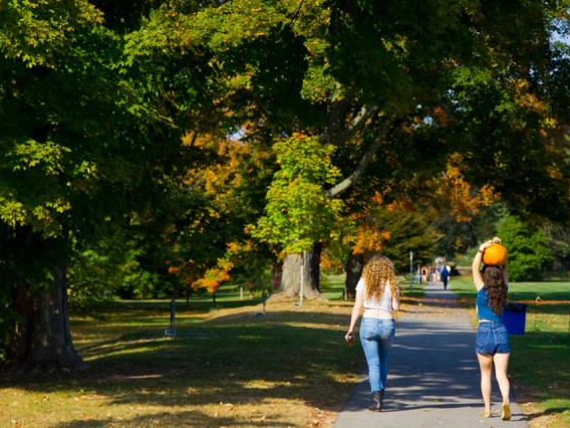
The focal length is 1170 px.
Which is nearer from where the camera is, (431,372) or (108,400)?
(108,400)

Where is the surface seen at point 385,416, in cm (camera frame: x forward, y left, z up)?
(1229, -106, -213)

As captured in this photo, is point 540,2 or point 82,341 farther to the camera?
point 82,341

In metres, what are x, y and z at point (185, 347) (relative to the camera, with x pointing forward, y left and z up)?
(20.90, 1.79, -2.38)

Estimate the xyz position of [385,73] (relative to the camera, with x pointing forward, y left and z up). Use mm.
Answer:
(15532, -1345, 1866)

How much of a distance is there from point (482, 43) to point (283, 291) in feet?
81.2

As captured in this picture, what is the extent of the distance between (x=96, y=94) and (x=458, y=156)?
1170 inches

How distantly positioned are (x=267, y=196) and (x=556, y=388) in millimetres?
21126

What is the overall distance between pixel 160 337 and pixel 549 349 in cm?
831

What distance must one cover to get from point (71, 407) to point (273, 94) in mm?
5967

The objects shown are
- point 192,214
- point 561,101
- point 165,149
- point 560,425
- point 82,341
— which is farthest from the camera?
point 561,101

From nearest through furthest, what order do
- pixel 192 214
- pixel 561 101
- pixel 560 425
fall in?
pixel 560 425 < pixel 192 214 < pixel 561 101

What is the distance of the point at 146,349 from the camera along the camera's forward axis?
70.6 feet

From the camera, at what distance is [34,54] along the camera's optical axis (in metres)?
12.3

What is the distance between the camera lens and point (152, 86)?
51.9ft

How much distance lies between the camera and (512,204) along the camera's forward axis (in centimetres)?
4227

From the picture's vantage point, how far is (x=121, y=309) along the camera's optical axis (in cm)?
5445

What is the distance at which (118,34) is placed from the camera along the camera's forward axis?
604 inches

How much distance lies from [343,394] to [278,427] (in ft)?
11.1

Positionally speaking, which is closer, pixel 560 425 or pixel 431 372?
pixel 560 425

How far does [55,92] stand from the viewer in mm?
13248

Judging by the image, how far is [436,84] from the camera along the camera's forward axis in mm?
26623

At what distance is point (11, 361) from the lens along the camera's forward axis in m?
16.7
